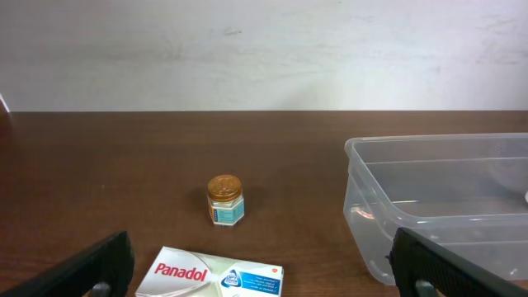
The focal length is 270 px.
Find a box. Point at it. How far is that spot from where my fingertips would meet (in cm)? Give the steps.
Where the fingertips would meet: at (262, 244), depth ≈ 9.5 cm
Box: at (209, 276), depth ≈ 23.6 cm
Forward = object depth − fingertip depth = 23.6 − 9.5 = 14.1 cm
Right of the fingertips ≈ -4.8 cm
Down from the fingertips ≈ 7.9 cm
Total distance = √(forward² + right² + down²) = √(14.1² + (-4.8)² + 7.9²) = 16.9 cm
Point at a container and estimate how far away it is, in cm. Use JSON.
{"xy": [436, 148], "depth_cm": 32.6}
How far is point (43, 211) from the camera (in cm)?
34.2
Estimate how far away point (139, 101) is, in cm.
61.2
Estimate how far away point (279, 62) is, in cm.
57.8
